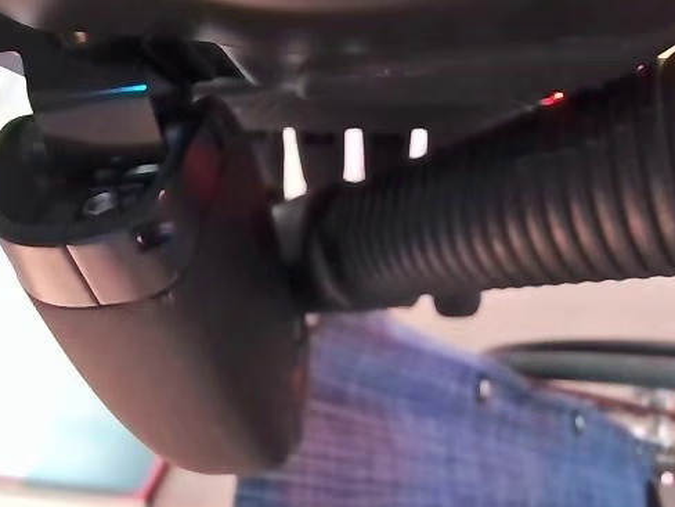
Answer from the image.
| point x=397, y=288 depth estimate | 77 mm |
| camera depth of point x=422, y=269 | 72 mm |
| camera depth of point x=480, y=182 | 63 mm |
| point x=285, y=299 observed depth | 79 mm |
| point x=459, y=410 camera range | 182 mm |
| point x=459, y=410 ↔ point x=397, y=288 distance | 130 mm |
